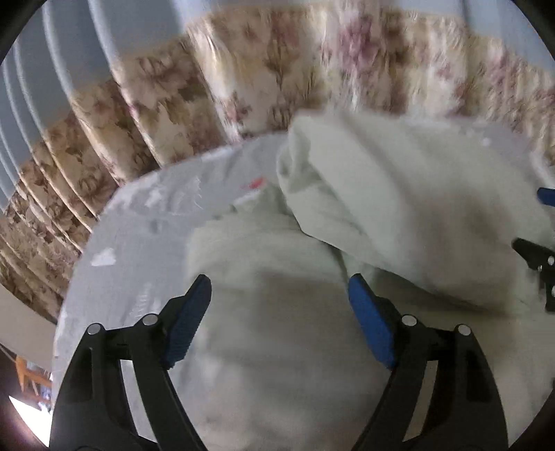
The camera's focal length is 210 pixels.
Q1. What's the camera depth reading for the point at column 221, row 190?
Options: 173 mm | 281 mm | 457 mm
A1. 281 mm

Q2. Give me the depth of the point at column 171, row 89.
Options: 341 mm | 570 mm
A2. 341 mm

Q3. The point at column 246, row 153: less than 100 mm from camera?
Options: Yes | No
A3. No

Q4. Work out how much farther the point at column 219, row 133 lies from the camera than the point at column 339, row 217 does.
Options: 181 mm | 323 mm
A4. 323 mm

Q5. Is the point at column 105, row 305 located more distant from the camera compared to the point at column 169, row 213?
Options: No | Yes
A5. No

Q6. If you stretched a string from the point at column 169, row 213 straight to the point at column 219, row 133, how long would it be?
Options: 456 mm | 162 mm | 272 mm
A6. 272 mm

